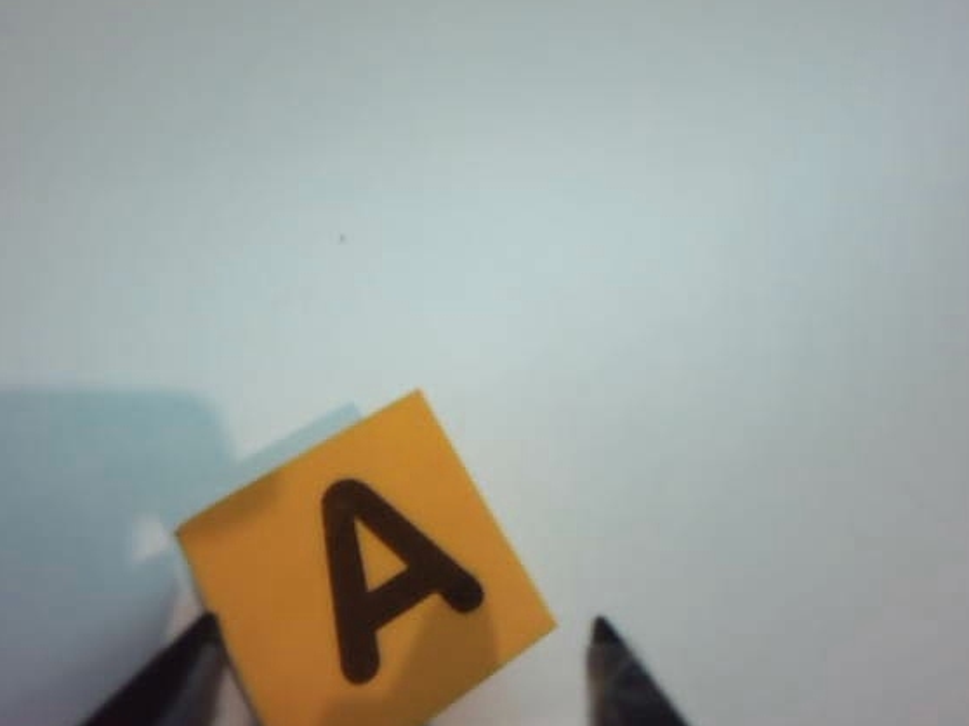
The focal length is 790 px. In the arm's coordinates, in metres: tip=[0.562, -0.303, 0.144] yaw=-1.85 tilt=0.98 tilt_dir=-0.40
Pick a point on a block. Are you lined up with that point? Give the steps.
Block: at (362, 580)
Going straight down, the gripper lands at: (379, 665)
Error right in the picture ≈ -0.005 m
Error up in the picture ≈ 0.012 m
Picture right, in the arm's axes = (cos(yaw), sin(yaw)) = (cos(-1.85), sin(-1.85)) = (-0.276, -0.961)
Picture up, in the arm's axes = (-sin(yaw), cos(yaw)) = (0.961, -0.276)
Move = error right × picture right + error up × picture up = -0.005 × (-0.276, -0.961) + 0.012 × (0.961, -0.276) = (0.013, 0.001) m
Goal = tip + move = (0.562, -0.303) + (0.013, 0.001) = (0.575, -0.302) m
Distance to move = √(0.013² + 0.001²) = 0.013 m
Lined up (within 0.02 m)? 0.013 < 0.02, so yes
